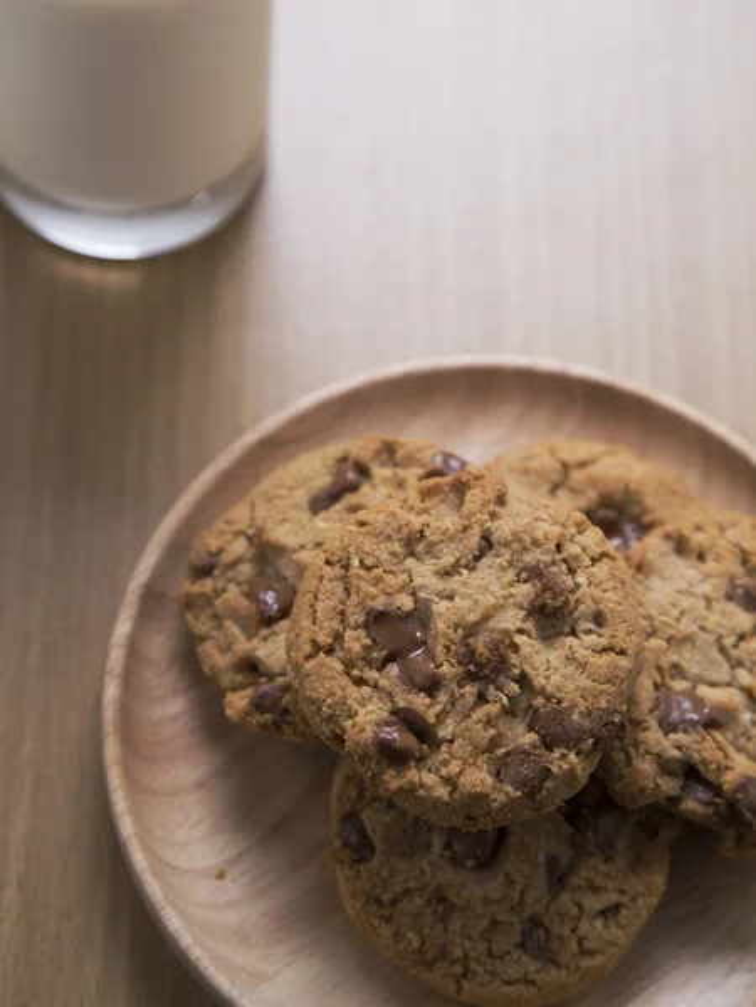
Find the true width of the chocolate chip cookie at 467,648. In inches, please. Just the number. 2.6
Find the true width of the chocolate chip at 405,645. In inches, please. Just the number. 0.4
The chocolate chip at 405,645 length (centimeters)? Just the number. 1.8
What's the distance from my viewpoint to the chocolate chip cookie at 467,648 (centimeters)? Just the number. 37.7
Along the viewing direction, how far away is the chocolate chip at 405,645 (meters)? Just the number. 0.379
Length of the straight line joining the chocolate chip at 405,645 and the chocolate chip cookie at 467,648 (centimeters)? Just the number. 1.2
